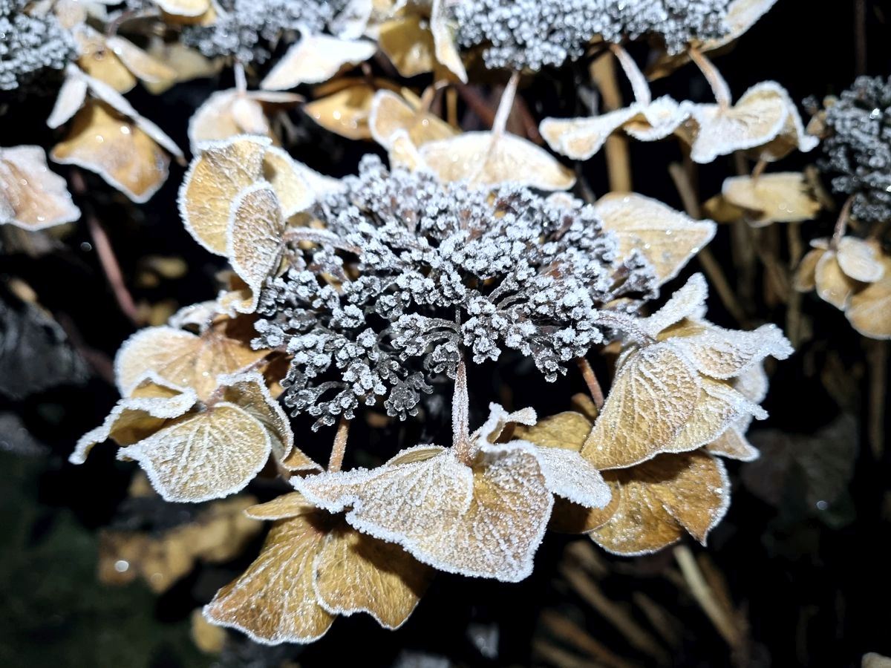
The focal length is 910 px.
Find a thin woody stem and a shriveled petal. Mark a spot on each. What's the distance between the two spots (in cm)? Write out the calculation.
Thin woody stem: pixel (712, 77), depth ≈ 19.4 cm
Shriveled petal: pixel (496, 160), depth ≈ 19.9 cm
Difference in the image plane ≈ 4.9 cm
Depth difference = 19.9 - 19.4 = 0.5 cm
Distance = √(difference in the image plane² + depth difference²) = √(4.9² + 0.5²) = 4.9 cm
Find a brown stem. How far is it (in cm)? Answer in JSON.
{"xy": [338, 445], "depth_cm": 17.0}
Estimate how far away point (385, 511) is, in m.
0.145
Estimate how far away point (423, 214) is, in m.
0.173
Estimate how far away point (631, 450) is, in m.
0.159
